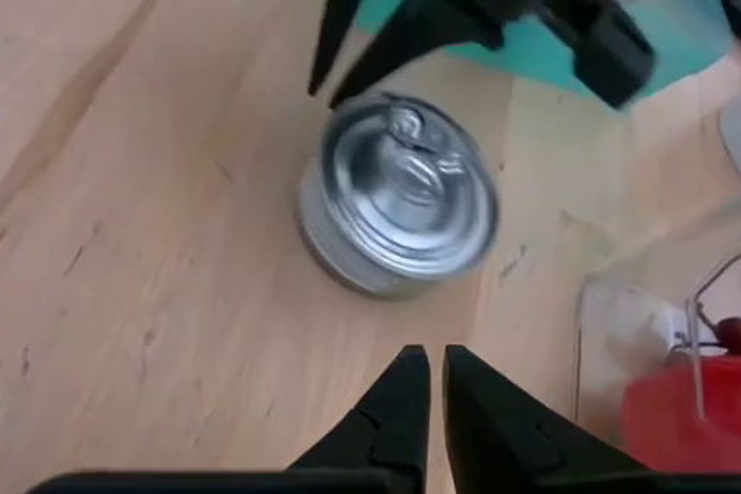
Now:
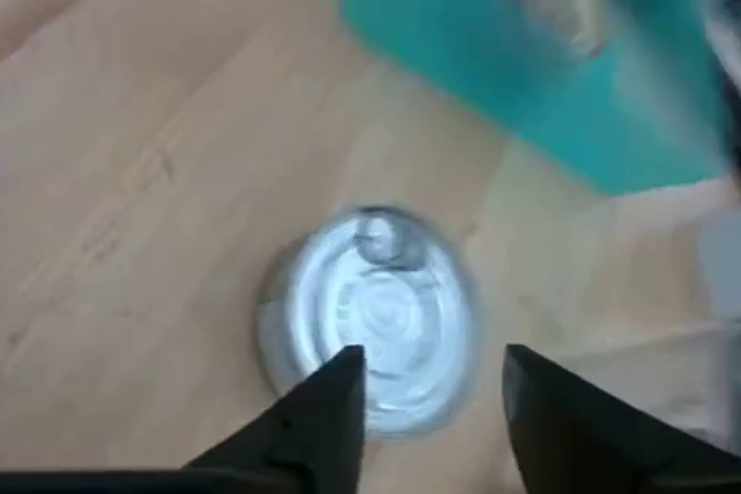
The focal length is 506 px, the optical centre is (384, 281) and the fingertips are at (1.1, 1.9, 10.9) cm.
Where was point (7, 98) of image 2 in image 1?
[90, 150]
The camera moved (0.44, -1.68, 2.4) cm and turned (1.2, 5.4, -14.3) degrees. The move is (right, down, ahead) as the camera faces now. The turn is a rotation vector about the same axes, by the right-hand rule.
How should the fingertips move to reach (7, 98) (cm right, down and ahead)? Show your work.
In image 1: (90, 150)
Lens distortion: small
Without the rotation = (90, 150) rotated by (-1.2, -5.4, 14.3) degrees = (69, 76)
Disparity in x = 69 - 7 = 62 px
Pixels from centre = 69 - 384 = -315 px
Depth = (focal length × move right - pixels from centre × move ahead) / disparity = (506 × 0.44 - (-315) × 2.4) / 62 = (222.64 - (-756)) / 62 = 978.64 / 62 = 15.8 cm
Right of the camera ≈ -12.0 cm
Down from the camera ≈ -5.8 cm
From the fingertips = (right, down, depth) - fingertips = (-12.0, -5.8, 15.8) - (1.1, 1.9, 10.9) = (-13.1, -7.7, 4.9) cm
Would closing now pinch that exact spot? no
